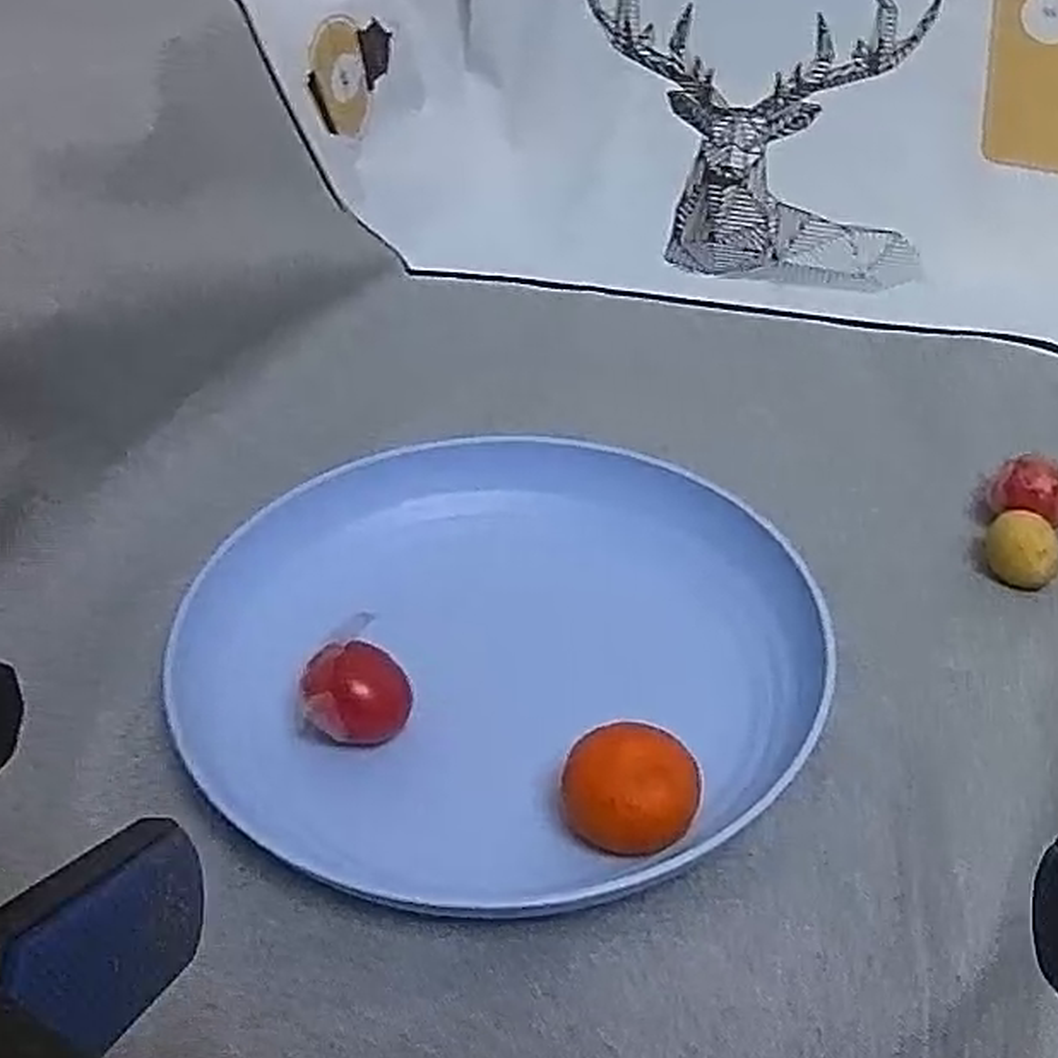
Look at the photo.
Q: Of right or left, which half of the picture lacks the wrapped red fruit at pixel (x=355, y=694)?
A: right
Q: From the camera's view, which way should the wrapped red fruit at pixel (x=355, y=694) be slid if it is meant to get closer to the orange at pixel (x=629, y=788) sideways: right or left?
A: right
